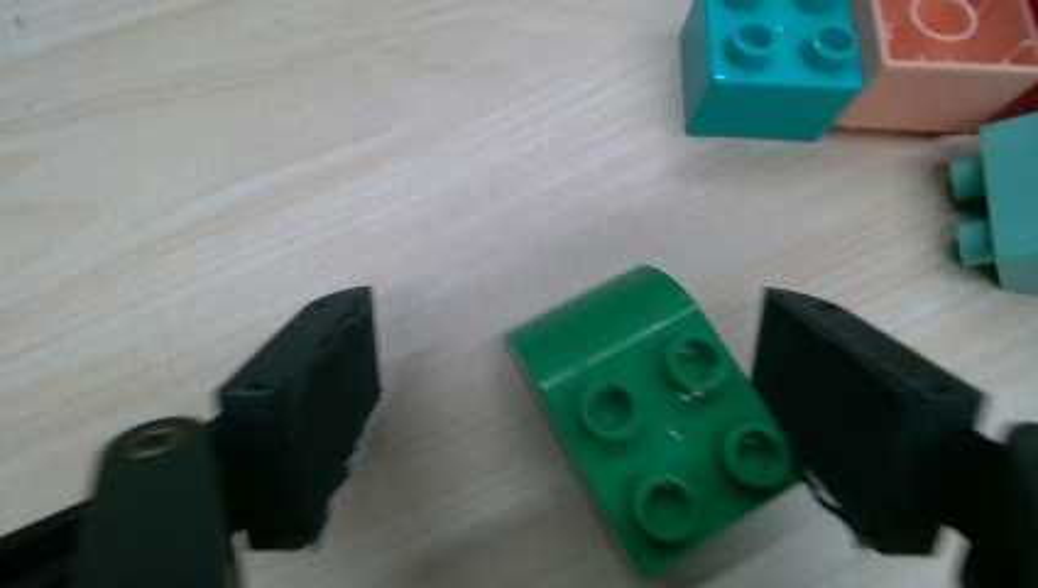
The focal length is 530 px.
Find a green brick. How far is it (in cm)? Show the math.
Position in the image: (649, 417)
Opposite edges: (573, 459), (731, 357)
Size in the image = sqrt((731 - 573)^2 + (459 - 357)^2) = 188 px
Real size: about 3.0 cm
Distance = focal length * real size / size in the image = 530 * 3.0 / 188 = 8.5 cm
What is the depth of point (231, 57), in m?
0.139
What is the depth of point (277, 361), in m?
0.069
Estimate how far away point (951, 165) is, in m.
0.117
